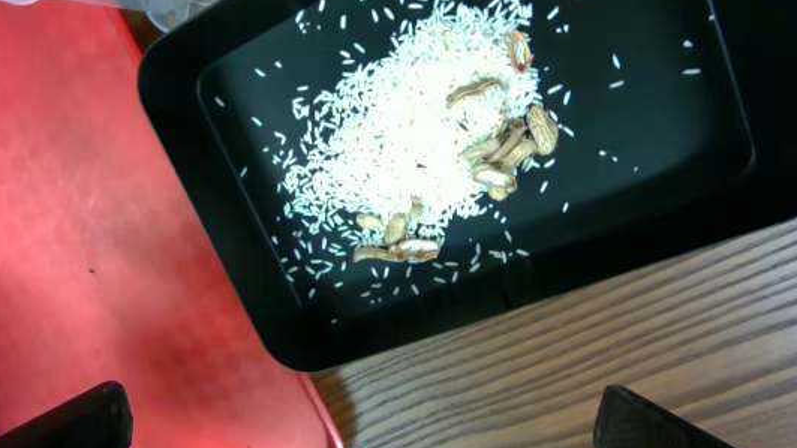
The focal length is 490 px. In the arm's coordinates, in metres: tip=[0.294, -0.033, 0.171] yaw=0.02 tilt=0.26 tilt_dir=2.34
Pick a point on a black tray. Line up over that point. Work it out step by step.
Black tray: pixel (721, 138)
Spot straight below the gripper: (422, 218)
Error right in the picture ≈ 0.140 m
Error up in the picture ≈ 0.046 m
Picture right, in the arm's axes = (cos(yaw), sin(yaw)) = (cos(0.02), sin(0.02)) = (1.000, 0.020)
Picture up, in the arm's axes = (-sin(yaw), cos(yaw)) = (-0.020, 1.000)
Move = error right × picture right + error up × picture up = 0.140 × (1.000, 0.020) + 0.046 × (-0.020, 1.000) = (0.139, 0.049) m
Goal = tip + move = (0.294, -0.033) + (0.139, 0.049) = (0.433, 0.016) m
Distance to move = √(0.139² + 0.049²) = 0.147 m
Lined up before the move (within 0.02 m)? 0.147 ≥ 0.02, so no
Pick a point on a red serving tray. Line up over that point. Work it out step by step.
Red serving tray: pixel (56, 270)
Spot straight below the gripper: (422, 218)
Error right in the picture ≈ -0.245 m
Error up in the picture ≈ -0.049 m
Picture right, in the arm's axes = (cos(yaw), sin(yaw)) = (cos(0.02), sin(0.02)) = (1.000, 0.020)
Picture up, in the arm's axes = (-sin(yaw), cos(yaw)) = (-0.020, 1.000)
Move = error right × picture right + error up × picture up = -0.245 × (1.000, 0.020) + (-0.049) × (-0.020, 1.000) = (-0.244, -0.054) m
Goal = tip + move = (0.294, -0.033) + (-0.244, -0.054) = (0.050, -0.087) m
Distance to move = √((-0.244)² + (-0.054)²) = 0.250 m
Lined up before the move (within 0.02 m)? 0.250 ≥ 0.02, so no
